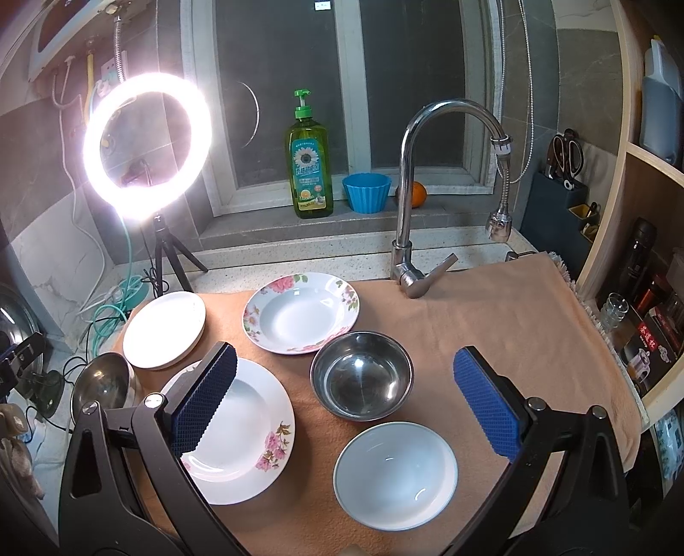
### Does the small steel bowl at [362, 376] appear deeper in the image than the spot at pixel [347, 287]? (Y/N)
N

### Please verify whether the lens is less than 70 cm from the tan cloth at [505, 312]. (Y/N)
Y

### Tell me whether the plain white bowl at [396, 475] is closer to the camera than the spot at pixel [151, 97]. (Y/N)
Y

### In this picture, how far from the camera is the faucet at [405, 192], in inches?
about 14.9 in

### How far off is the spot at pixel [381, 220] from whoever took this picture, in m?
about 0.572 m

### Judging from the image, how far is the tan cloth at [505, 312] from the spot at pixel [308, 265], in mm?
about 415 mm

